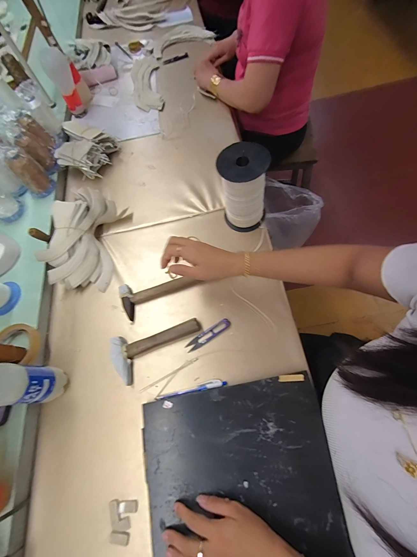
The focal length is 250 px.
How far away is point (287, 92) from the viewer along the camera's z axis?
2.374 feet

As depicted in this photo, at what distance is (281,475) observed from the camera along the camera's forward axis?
1.252ft

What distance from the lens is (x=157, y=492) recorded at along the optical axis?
1.305 feet

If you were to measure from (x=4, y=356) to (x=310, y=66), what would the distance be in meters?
1.01

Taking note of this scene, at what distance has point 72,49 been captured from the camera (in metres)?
0.93

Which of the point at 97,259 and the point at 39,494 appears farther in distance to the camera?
the point at 97,259

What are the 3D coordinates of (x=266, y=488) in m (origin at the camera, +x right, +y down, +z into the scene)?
(0.090, 0.323, 0.378)

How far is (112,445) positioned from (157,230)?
459mm

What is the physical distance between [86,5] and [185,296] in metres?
1.52

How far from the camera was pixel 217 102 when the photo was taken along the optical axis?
773 mm

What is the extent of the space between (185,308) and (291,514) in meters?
0.37

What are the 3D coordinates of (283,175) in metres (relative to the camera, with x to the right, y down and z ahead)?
(0.407, -0.553, 1.326)

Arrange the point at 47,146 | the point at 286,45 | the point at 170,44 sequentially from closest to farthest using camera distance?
the point at 286,45, the point at 47,146, the point at 170,44

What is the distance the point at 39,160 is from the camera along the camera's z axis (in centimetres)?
67.3

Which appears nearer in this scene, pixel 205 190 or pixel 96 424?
pixel 96 424

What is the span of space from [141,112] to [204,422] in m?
0.91

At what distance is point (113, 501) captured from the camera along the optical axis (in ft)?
1.36

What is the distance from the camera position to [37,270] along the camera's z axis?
1.971 ft

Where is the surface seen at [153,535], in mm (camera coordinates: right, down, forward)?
(-84, 395, 378)

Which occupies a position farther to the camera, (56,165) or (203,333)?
(56,165)

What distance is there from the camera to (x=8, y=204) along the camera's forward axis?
0.63m

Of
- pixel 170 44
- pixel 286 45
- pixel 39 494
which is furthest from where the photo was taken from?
pixel 170 44

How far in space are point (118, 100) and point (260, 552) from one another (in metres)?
1.16
